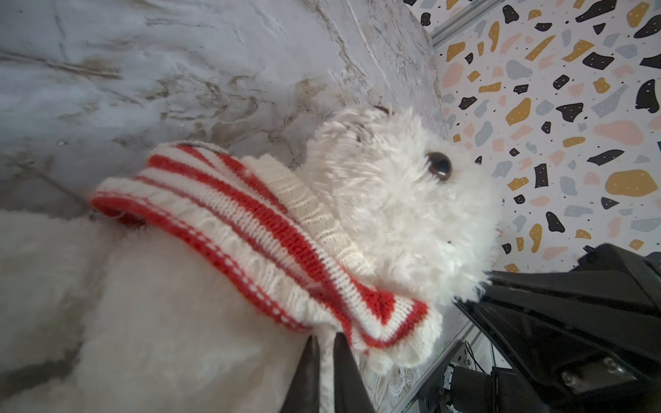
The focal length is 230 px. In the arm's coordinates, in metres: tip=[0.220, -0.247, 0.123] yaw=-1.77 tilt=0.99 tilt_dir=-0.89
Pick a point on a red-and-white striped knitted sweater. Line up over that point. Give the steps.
Red-and-white striped knitted sweater: pixel (214, 200)
Spot straight below the gripper: (217, 319)
Gap right in the picture ≈ -0.041 m
Gap up in the picture ≈ 0.056 m
Picture right, in the arm's axes = (cos(yaw), sin(yaw)) = (cos(-1.77), sin(-1.77)) = (-0.198, -0.980)
Picture up, in the arm's axes = (-sin(yaw), cos(yaw)) = (0.980, -0.198)
Move = gap right × picture right + gap up × picture up = -0.041 × (-0.198, -0.980) + 0.056 × (0.980, -0.198) = (0.063, 0.029) m
New position = tip + move = (0.220, -0.247) + (0.063, 0.029) = (0.283, -0.218) m
Length of the move = √(0.063² + 0.029²) = 0.069 m
Lined up before moving (within 0.02 m)? 0.069 ≥ 0.02, so no
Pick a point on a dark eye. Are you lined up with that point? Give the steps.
Dark eye: pixel (439, 162)
Spot straight below the gripper: (217, 319)
Gap right in the picture ≈ 0.041 m
Gap up in the picture ≈ 0.078 m
Picture right, in the arm's axes = (cos(yaw), sin(yaw)) = (cos(-1.77), sin(-1.77)) = (-0.198, -0.980)
Picture up, in the arm's axes = (-sin(yaw), cos(yaw)) = (0.980, -0.198)
Move = gap right × picture right + gap up × picture up = 0.041 × (-0.198, -0.980) + 0.078 × (0.980, -0.198) = (0.068, -0.056) m
New position = tip + move = (0.220, -0.247) + (0.068, -0.056) = (0.288, -0.303) m
Length of the move = √(0.068² + (-0.056)²) = 0.088 m
Lined up (within 0.02 m)? 0.088 ≥ 0.02, so no
